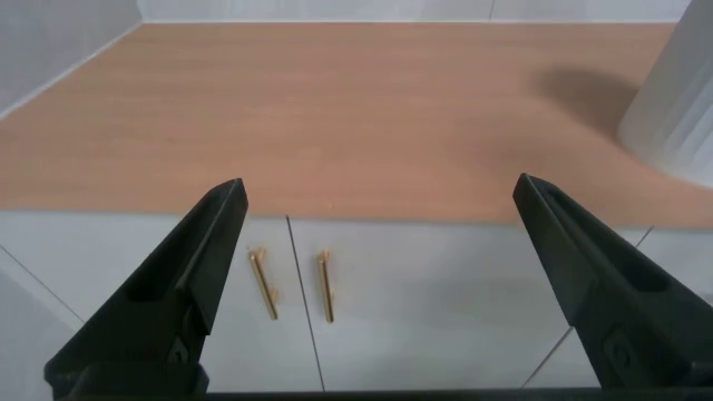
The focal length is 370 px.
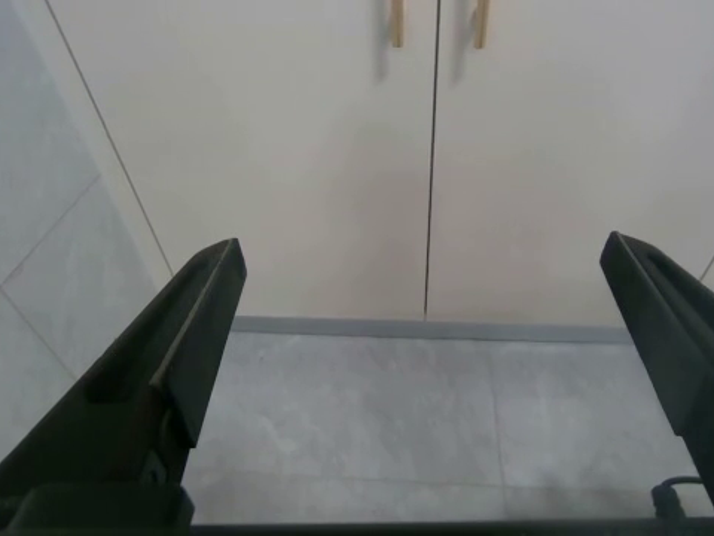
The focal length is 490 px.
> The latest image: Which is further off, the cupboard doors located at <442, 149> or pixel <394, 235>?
Pixel <394, 235> is further away.
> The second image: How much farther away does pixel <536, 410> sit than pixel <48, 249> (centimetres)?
Approximately 27.5 cm.
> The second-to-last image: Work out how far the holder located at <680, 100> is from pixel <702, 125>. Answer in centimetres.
About 3.3 cm.
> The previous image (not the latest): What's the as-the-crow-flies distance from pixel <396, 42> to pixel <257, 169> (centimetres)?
I get 45.0 cm.
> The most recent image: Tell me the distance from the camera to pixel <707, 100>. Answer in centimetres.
I'd estimate 52.4 cm.
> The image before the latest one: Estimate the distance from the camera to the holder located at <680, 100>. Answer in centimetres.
Around 37.6 cm.
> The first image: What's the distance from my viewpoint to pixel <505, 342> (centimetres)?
62.5 cm from the camera.
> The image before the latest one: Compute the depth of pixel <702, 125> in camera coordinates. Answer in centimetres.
The depth is 36.5 cm.
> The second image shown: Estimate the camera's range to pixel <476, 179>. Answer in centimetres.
I'd estimate 63.2 cm.
